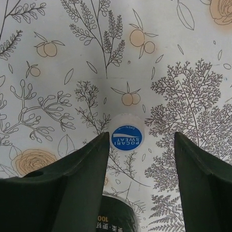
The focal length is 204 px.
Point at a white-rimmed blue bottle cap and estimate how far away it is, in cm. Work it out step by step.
Pixel: (126, 137)
Edge pixels: (126, 113), (126, 151)
Size in the image = 151 - 113 = 38 px
Actual size: about 3.1 cm
Depth = focal length * actual size / size in the image = 204 * 3.1 / 38 = 16.6 cm
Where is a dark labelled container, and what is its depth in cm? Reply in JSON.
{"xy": [113, 213], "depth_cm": 19.3}
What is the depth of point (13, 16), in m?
0.125
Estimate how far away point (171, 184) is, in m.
0.217
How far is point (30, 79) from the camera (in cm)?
14.5
